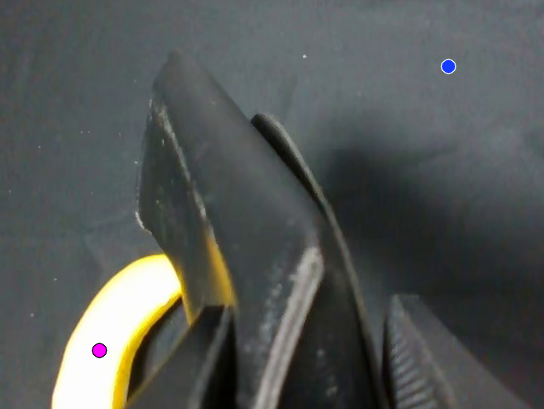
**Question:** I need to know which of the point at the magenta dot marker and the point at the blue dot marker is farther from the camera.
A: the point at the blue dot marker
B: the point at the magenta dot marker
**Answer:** A

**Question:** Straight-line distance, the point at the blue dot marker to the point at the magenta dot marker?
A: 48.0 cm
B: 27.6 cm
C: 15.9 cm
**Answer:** B

